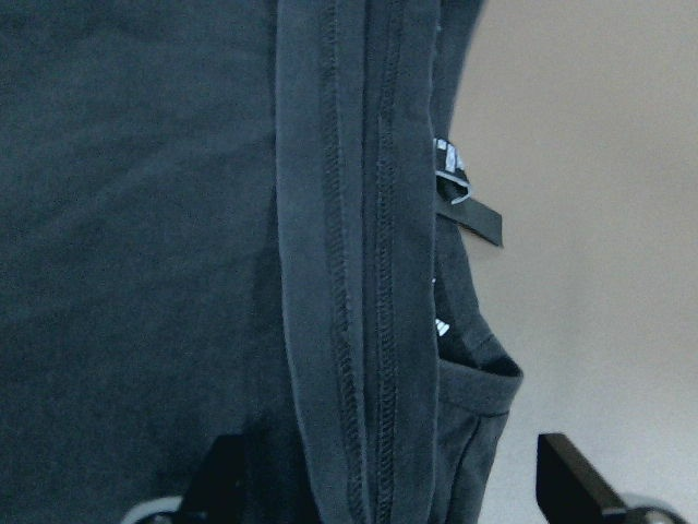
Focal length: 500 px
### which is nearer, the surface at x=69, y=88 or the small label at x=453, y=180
The surface at x=69, y=88

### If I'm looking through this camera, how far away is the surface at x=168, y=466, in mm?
150 millimeters

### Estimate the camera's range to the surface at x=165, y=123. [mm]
176 millimeters

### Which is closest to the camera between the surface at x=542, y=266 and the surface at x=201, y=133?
The surface at x=201, y=133

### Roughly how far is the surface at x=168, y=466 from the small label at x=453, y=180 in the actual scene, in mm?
150 millimeters

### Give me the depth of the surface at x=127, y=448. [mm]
148 millimeters

